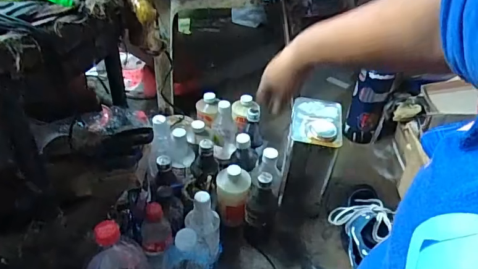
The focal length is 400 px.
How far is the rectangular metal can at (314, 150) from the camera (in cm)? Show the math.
Opposite edges: (323, 100), (305, 214)
Actual span ≈ 27.3 cm
Apparent span = √((323 − 305)² + (214 − 100)²) = 115 px
Distance from the camera = focal length × actual span ÷ apparent span = 400 × 27.3 ÷ 115 = 95.0 cm
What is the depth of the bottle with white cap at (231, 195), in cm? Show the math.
Opposite edges: (237, 165), (225, 225)
Actual span ≈ 13.4 cm
Apparent span = √((237 − 225)² + (225 − 165)²) = 61 px
Distance from the camera = focal length × actual span ÷ apparent span = 400 × 13.4 ÷ 61 = 87.9 cm
